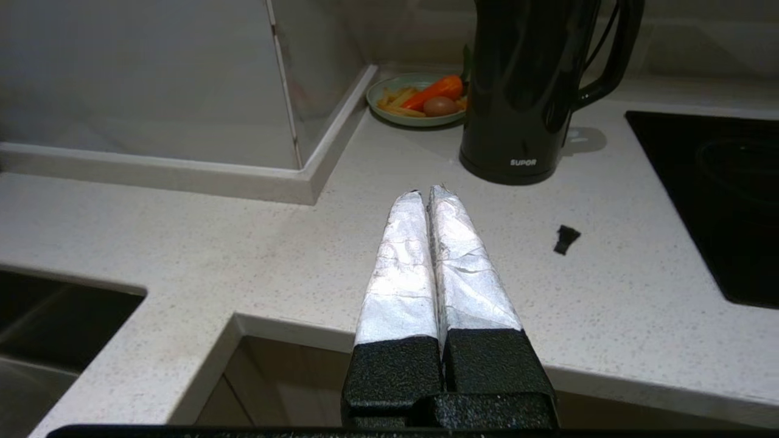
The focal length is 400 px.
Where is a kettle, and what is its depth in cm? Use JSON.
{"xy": [523, 91], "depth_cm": 46.2}
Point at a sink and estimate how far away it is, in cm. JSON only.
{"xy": [48, 316], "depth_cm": 47.7}
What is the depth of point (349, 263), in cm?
43.6
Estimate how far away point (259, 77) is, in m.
0.421
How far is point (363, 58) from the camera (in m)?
0.719
